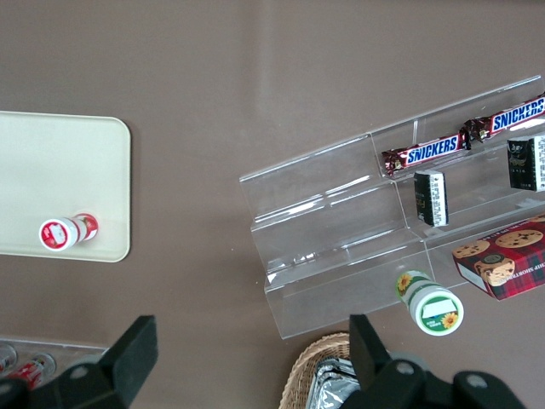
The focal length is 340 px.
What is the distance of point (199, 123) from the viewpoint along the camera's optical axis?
577mm

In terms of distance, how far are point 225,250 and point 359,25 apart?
17.28 inches

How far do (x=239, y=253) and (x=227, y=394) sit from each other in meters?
0.281

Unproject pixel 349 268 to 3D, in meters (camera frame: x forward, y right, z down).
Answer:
(0.561, 0.119, 0.111)

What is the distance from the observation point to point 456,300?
33.8 centimetres

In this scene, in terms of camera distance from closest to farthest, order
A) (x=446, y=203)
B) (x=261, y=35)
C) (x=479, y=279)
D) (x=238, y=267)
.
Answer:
1. (x=479, y=279)
2. (x=446, y=203)
3. (x=261, y=35)
4. (x=238, y=267)

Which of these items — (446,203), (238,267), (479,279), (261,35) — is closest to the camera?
(479,279)

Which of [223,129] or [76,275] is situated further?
[76,275]

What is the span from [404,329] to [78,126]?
68.2cm

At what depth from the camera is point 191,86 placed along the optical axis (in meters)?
0.570

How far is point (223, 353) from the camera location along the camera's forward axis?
639mm

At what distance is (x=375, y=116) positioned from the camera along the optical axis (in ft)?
1.852

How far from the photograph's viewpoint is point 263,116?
571 mm

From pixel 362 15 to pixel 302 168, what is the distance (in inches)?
10.22

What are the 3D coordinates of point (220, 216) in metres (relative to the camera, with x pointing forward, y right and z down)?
(0.600, -0.102, 0.026)

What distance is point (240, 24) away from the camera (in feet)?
1.807

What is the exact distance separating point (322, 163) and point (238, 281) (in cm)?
26.1

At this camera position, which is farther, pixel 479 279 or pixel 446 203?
pixel 446 203

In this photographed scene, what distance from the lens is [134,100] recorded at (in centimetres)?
57.9

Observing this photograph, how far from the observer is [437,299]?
340 millimetres

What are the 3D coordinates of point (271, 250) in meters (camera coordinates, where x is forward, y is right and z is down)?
(0.601, -0.012, 0.085)

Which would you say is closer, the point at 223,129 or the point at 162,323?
the point at 223,129

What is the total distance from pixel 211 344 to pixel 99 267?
0.253 m
